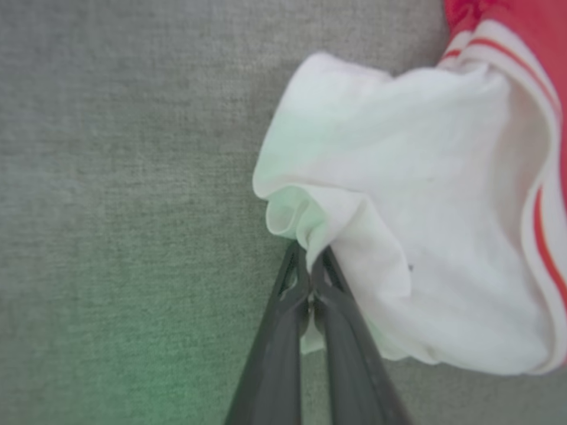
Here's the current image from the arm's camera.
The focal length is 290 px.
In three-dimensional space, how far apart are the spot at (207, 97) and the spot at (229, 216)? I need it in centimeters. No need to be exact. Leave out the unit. 4
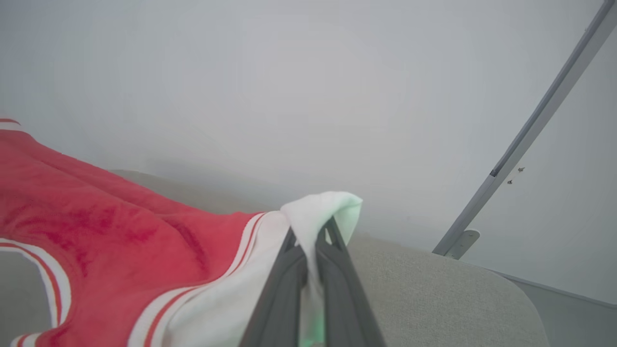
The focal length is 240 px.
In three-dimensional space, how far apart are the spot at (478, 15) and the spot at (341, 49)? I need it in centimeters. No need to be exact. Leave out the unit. 20
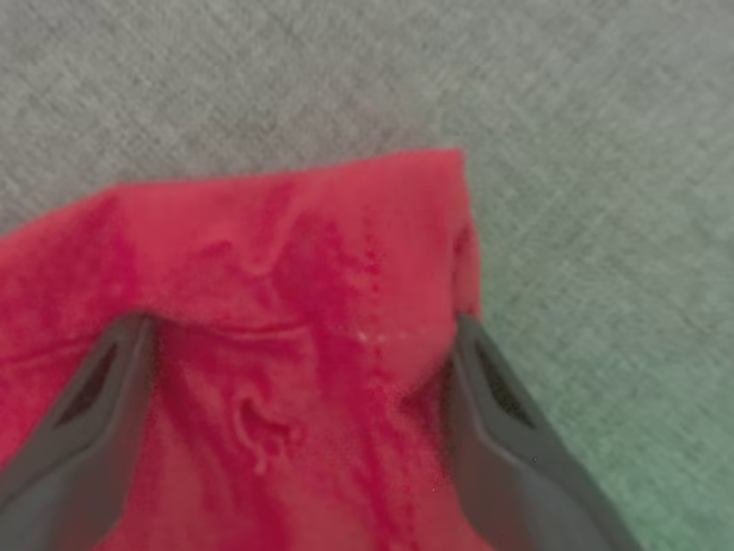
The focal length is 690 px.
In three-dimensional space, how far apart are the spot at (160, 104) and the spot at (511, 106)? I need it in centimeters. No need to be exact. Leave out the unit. 6
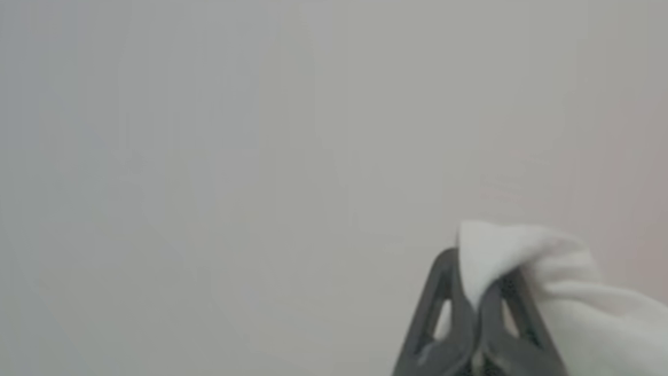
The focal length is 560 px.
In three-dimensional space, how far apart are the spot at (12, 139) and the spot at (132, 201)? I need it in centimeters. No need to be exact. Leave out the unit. 8
